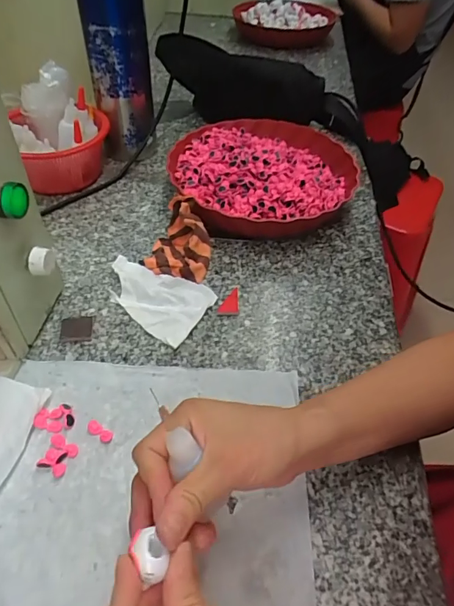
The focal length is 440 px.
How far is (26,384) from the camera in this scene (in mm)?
399

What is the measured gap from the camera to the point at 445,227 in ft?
5.33

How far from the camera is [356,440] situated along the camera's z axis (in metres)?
0.30

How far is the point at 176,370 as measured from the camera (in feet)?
1.36

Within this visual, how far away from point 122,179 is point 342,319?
1.216 ft

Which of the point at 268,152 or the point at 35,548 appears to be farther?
the point at 268,152

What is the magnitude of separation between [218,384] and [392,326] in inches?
7.70

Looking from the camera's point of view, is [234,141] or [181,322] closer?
[181,322]

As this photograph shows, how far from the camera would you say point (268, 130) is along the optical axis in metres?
0.67

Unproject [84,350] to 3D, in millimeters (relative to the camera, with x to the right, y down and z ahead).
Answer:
(-138, 46, 429)

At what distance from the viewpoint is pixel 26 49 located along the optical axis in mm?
915

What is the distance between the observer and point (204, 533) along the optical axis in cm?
25.5

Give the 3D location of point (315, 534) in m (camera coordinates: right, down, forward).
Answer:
(0.065, 0.168, 0.324)

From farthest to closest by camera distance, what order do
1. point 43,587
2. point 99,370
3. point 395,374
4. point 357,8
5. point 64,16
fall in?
point 357,8 → point 64,16 → point 99,370 → point 395,374 → point 43,587

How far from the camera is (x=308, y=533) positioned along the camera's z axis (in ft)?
1.06

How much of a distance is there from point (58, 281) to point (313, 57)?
2.847 feet

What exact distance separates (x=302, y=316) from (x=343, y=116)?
368mm

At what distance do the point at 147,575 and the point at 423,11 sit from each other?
148.7cm

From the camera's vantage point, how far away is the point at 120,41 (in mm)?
558

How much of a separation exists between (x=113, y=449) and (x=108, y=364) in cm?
8.5

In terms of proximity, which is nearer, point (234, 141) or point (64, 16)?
point (234, 141)

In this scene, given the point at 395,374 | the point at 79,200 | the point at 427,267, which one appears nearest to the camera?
the point at 395,374

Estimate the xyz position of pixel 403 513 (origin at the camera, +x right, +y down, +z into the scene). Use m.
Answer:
(0.133, 0.159, 0.336)
